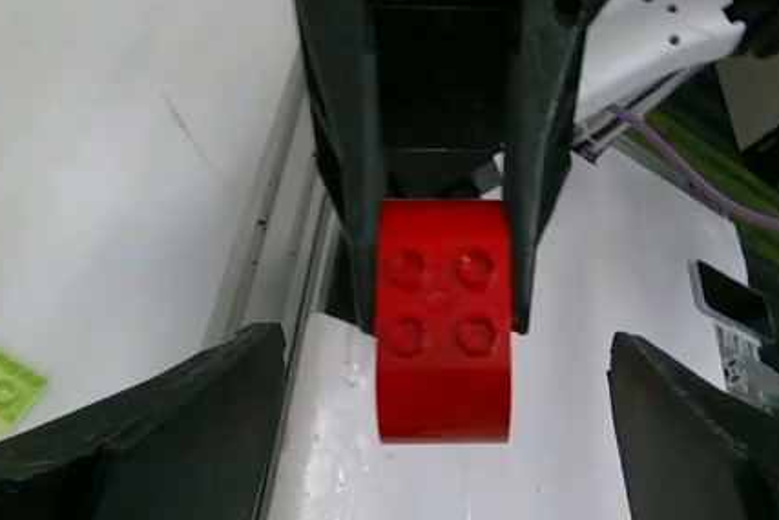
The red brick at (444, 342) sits 0.6 in from the gripper's fingertips.
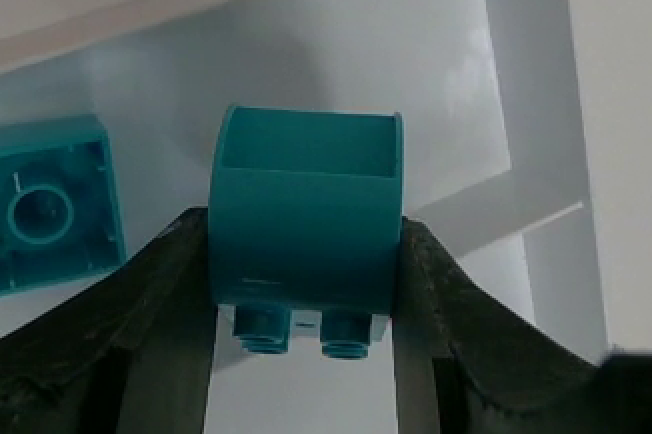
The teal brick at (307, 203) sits 0.6 in from the gripper's fingertips.
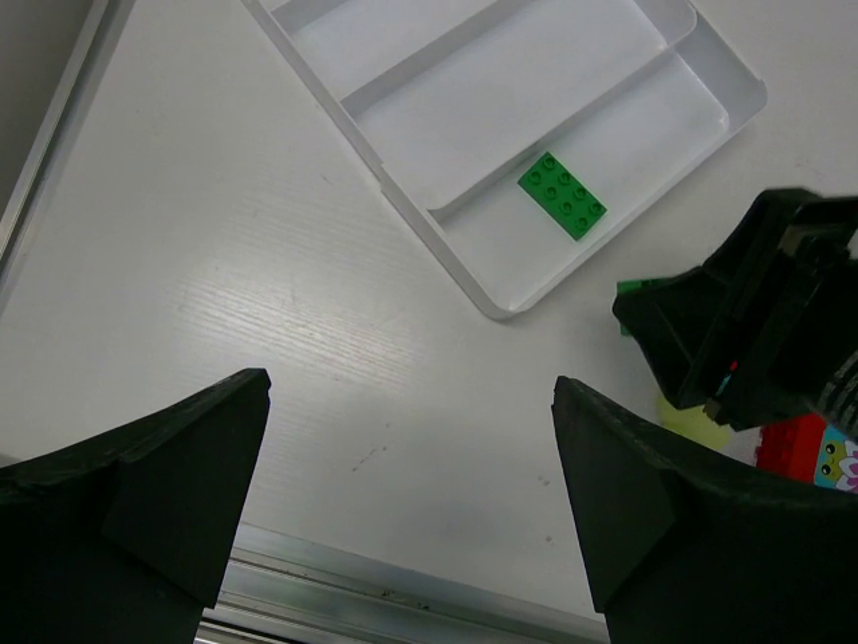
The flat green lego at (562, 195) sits 11.3 in from the gripper's fingertips.
